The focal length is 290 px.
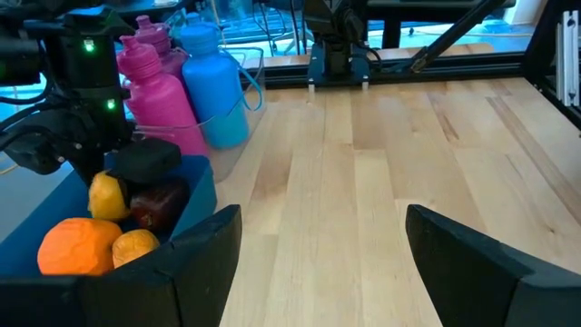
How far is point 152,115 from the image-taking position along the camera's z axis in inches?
14.71

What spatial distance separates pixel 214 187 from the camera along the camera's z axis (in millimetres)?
394

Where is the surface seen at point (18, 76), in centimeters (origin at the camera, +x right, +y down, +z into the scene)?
(-22.3, -7.3, 23.6)

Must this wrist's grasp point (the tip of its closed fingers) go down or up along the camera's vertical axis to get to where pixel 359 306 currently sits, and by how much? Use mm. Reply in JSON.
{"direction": "down", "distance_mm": 115}

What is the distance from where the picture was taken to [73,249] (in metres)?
0.291

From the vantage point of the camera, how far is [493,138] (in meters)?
0.446

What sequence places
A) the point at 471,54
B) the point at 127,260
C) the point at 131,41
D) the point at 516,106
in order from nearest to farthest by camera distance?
the point at 127,260
the point at 131,41
the point at 516,106
the point at 471,54

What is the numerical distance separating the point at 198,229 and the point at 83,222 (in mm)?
304

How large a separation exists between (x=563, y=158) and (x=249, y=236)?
1.423 feet

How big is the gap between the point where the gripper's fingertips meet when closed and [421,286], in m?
0.235

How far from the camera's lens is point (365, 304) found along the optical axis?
0.281 meters

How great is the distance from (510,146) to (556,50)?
0.235m

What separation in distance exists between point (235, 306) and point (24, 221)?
0.862ft

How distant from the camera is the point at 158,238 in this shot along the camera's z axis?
1.166ft

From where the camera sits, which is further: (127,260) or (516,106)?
(516,106)

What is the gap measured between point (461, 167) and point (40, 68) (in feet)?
1.589

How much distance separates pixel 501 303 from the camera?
0.203 ft

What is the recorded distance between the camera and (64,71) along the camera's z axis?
10.50 inches

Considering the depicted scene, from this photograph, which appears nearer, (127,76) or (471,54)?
(127,76)

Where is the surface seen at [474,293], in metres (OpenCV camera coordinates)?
(0.044, 0.031, 0.070)

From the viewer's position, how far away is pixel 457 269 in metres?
0.076

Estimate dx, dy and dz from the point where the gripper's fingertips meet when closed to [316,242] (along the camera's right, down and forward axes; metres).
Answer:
(0.017, 0.068, 0.231)

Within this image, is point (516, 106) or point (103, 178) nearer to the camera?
point (103, 178)

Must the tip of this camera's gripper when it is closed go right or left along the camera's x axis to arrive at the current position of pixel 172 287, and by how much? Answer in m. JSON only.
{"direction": "left", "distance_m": 0.035}

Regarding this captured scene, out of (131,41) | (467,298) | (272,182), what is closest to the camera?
(467,298)

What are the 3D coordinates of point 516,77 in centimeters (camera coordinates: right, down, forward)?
(44.3, -17.7, 57.8)

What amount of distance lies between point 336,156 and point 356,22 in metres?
0.256
